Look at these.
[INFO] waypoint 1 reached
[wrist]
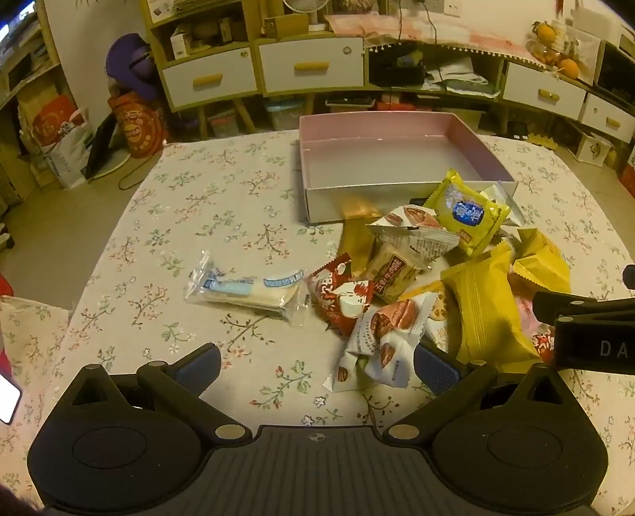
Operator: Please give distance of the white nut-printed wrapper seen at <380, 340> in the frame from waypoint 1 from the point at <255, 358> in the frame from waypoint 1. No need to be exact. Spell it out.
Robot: one hundred fifteen millimetres
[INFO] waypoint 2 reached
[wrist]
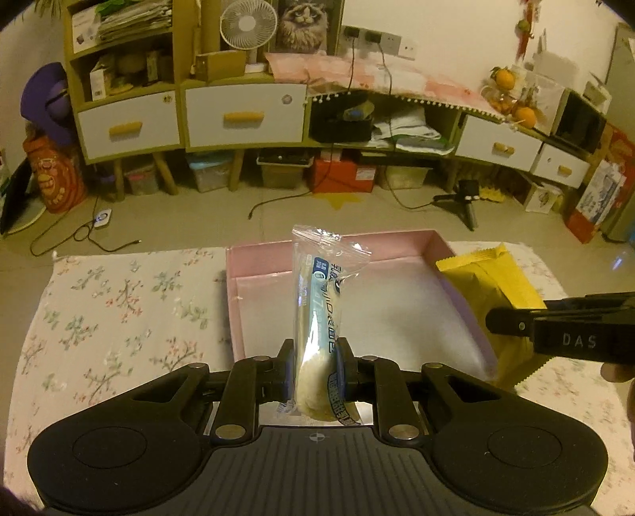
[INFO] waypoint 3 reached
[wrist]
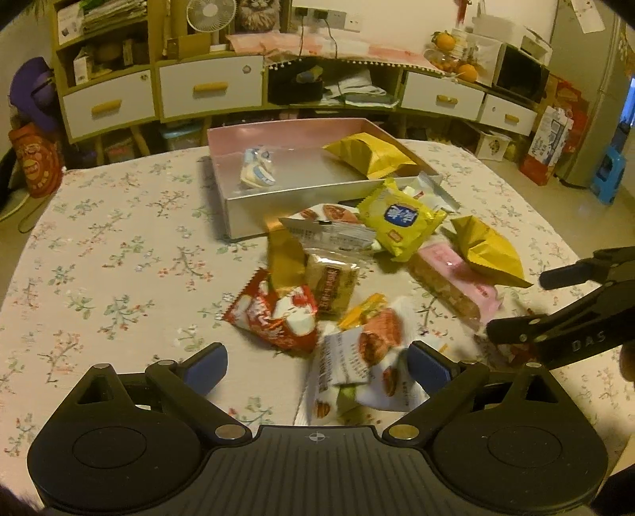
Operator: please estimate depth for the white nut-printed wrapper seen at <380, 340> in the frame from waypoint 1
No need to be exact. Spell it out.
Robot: one hundred eighty-one millimetres
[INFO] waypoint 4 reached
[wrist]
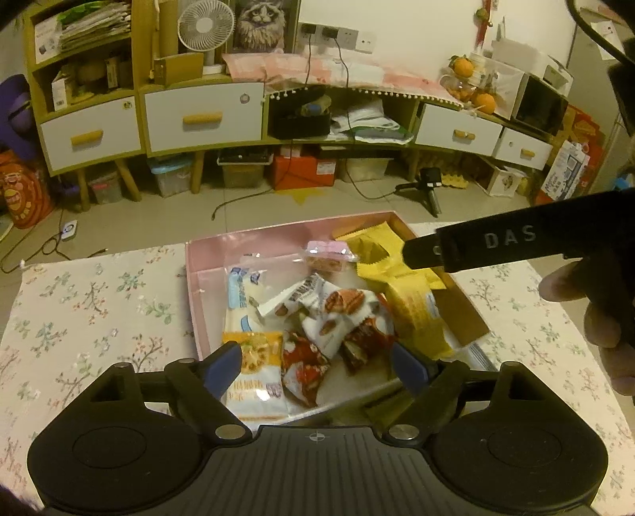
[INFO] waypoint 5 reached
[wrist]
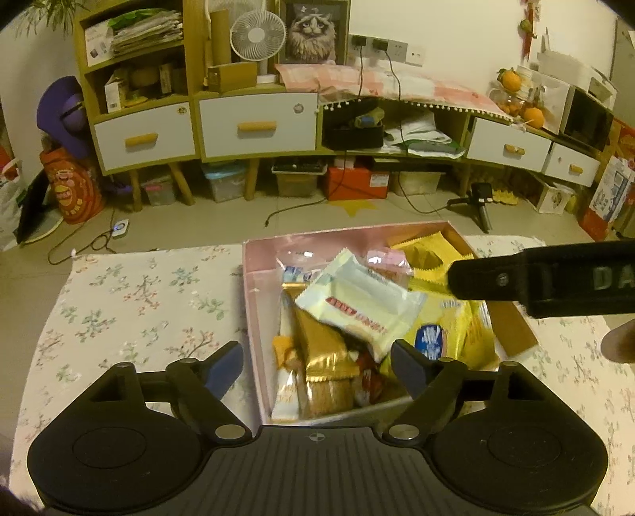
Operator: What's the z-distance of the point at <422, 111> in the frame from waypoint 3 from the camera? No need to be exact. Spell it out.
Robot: one thousand one hundred two millimetres
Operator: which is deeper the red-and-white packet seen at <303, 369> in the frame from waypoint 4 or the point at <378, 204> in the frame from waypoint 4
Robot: the point at <378, 204> in the frame from waypoint 4
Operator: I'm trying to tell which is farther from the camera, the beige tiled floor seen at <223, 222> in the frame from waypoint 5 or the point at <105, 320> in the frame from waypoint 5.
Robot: the beige tiled floor seen at <223, 222> in the frame from waypoint 5
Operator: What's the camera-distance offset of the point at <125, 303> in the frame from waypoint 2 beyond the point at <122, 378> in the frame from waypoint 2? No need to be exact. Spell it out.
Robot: fifty-seven millimetres
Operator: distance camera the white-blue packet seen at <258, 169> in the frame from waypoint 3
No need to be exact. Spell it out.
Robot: three hundred fifteen millimetres
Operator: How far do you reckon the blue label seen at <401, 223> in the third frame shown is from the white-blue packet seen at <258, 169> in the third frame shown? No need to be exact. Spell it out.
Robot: one hundred seventy millimetres
